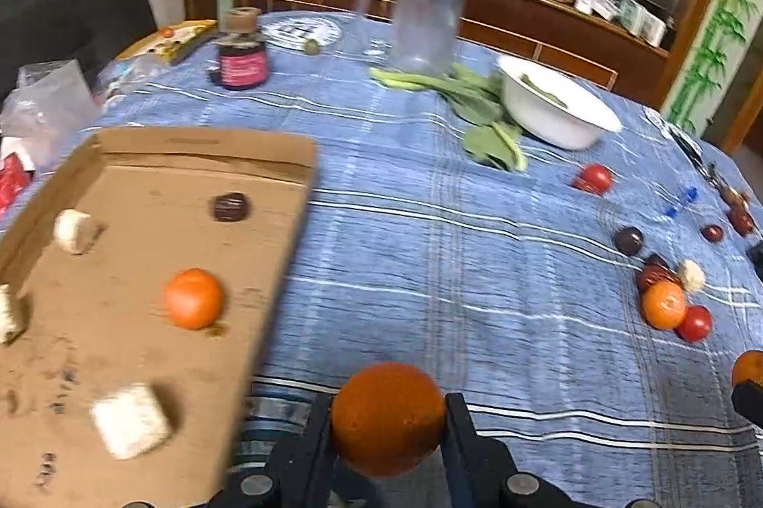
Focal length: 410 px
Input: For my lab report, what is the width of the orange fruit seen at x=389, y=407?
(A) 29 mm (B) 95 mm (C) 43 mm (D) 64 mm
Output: (A)
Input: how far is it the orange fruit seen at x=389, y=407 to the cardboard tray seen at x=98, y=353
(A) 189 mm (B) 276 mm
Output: (A)
